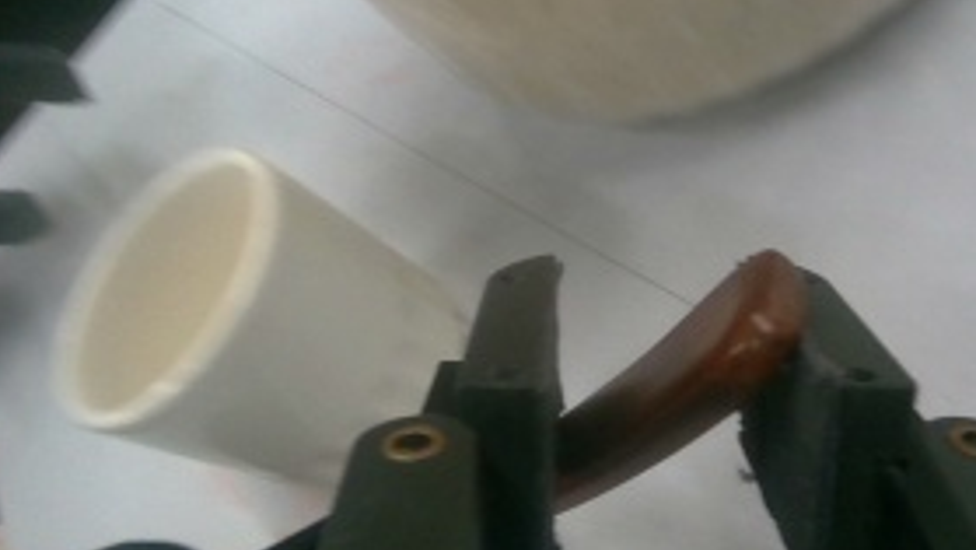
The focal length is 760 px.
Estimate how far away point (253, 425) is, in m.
0.15
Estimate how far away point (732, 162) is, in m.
0.18
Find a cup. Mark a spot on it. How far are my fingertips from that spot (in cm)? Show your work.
Where the fingertips would meet: at (642, 323), depth ~ 11.2 cm
Cup: at (218, 324), depth ~ 13.5 cm
Ahead = object depth - fingertip depth = 13.5 - 11.2 = 2.3 cm
Right of the fingertips ~ -7.4 cm
Down from the fingertips ~ 0.2 cm
Straight-line distance = sqrt(ahead**2 + right**2 + down**2) = sqrt(2.3**2 + (-7.4)**2 + 0.2**2) = 7.8 cm
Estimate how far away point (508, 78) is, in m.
0.17
